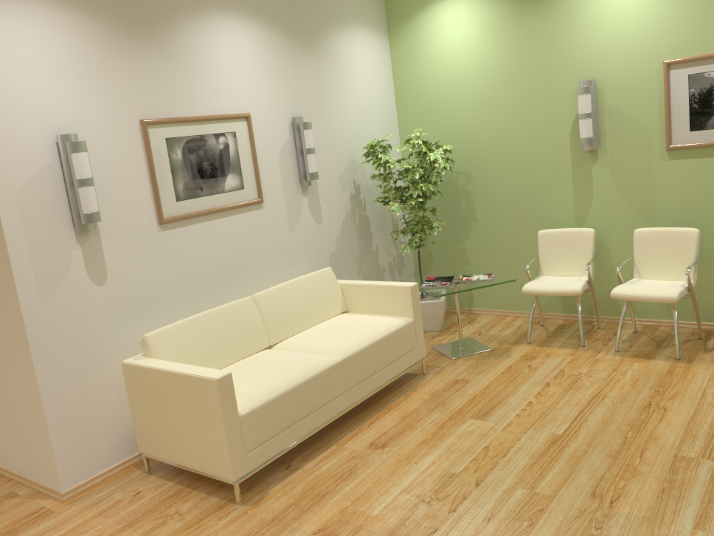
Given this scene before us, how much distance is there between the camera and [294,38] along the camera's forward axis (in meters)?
5.43

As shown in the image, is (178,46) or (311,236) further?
(311,236)

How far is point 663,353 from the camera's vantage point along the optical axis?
16.4ft

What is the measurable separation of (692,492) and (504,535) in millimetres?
977

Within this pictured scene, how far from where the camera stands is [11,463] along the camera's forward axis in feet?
13.9

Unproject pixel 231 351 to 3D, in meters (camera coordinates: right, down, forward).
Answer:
(-0.84, 0.56, 4.37)

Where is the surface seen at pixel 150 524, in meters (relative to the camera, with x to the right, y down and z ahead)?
(-1.11, 1.38, 3.52)

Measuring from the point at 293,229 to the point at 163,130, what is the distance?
1.45 m

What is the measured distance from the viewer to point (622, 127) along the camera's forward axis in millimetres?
5439

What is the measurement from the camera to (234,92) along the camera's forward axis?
16.1 feet

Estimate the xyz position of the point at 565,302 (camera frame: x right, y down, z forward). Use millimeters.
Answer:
(1932, 318, 6084)

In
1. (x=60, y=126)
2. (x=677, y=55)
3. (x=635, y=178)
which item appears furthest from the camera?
(x=635, y=178)

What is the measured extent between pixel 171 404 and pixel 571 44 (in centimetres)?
430

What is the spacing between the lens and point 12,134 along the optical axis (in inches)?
142

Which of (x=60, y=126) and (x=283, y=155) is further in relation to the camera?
(x=283, y=155)

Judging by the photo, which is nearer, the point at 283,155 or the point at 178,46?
the point at 178,46

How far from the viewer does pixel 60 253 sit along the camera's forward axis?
3847 millimetres

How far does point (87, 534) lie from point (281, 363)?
145cm

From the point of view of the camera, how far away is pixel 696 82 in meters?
5.05

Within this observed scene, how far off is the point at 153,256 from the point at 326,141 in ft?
6.82

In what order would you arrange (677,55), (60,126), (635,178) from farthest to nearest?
(635,178)
(677,55)
(60,126)

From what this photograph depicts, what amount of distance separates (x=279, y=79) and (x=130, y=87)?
1.42 metres

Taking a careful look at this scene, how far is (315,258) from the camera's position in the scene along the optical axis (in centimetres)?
569
